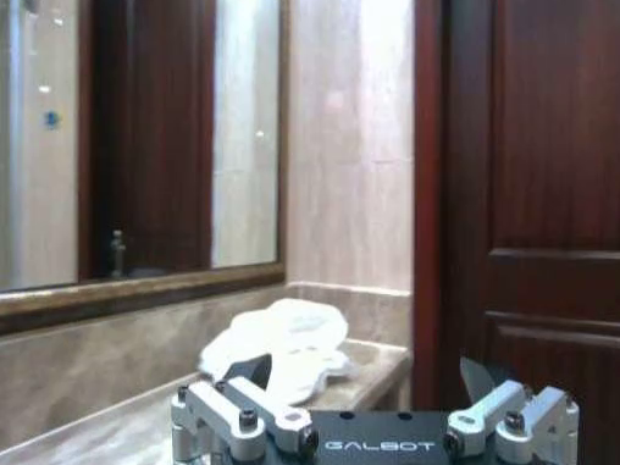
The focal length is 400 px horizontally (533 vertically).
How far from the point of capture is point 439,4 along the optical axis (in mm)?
1076

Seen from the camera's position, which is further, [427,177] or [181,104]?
[181,104]

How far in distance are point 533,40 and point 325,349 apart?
846mm

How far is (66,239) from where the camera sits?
1.86m

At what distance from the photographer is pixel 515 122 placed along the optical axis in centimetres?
106.1

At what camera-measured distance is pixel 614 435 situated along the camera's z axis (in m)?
0.94

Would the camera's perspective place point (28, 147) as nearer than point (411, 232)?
No

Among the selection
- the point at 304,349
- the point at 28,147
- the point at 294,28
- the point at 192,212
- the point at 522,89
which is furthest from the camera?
the point at 28,147

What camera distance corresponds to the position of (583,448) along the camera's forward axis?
3.043 ft

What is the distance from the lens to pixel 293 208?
1.30 m

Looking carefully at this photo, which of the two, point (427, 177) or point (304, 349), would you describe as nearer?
point (304, 349)

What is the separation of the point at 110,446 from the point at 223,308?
0.39 m

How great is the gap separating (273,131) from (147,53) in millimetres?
795

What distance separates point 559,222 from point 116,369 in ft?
3.51

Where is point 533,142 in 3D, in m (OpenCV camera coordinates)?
(0.618, -0.187, 1.038)

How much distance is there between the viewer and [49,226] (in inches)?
75.64

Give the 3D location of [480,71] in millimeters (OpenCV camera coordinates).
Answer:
(496, -352, 1111)

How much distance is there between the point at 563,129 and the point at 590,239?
23.0cm

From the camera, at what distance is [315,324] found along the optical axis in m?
0.89

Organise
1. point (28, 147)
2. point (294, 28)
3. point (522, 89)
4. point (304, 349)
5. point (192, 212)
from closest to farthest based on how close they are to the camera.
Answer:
1. point (304, 349)
2. point (522, 89)
3. point (294, 28)
4. point (192, 212)
5. point (28, 147)

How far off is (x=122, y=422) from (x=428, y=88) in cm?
92.0

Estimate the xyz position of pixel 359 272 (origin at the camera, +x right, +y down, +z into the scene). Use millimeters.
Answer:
(152, 90, 1189)

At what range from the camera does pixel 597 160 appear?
962mm
